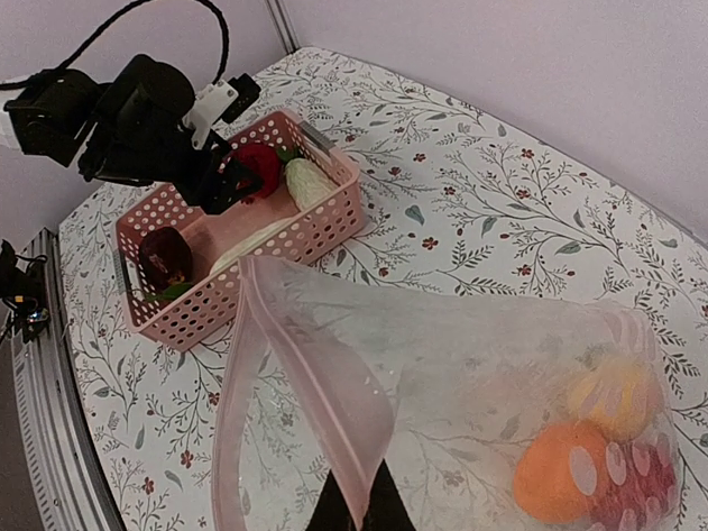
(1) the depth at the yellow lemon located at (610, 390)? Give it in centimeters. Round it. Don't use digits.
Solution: twenty-five centimetres
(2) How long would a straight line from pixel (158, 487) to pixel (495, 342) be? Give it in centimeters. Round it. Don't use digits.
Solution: thirty-eight centimetres
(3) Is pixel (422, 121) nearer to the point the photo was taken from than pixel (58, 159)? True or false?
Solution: false
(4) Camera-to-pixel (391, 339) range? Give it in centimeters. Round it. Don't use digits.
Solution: thirty-five centimetres
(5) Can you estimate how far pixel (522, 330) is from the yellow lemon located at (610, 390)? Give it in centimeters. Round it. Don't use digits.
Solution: ten centimetres
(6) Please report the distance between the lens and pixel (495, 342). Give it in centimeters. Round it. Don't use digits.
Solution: thirty-three centimetres
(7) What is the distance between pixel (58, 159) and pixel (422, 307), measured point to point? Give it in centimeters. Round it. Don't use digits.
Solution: thirty-seven centimetres
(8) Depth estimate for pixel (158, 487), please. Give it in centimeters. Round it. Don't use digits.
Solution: thirty-two centimetres
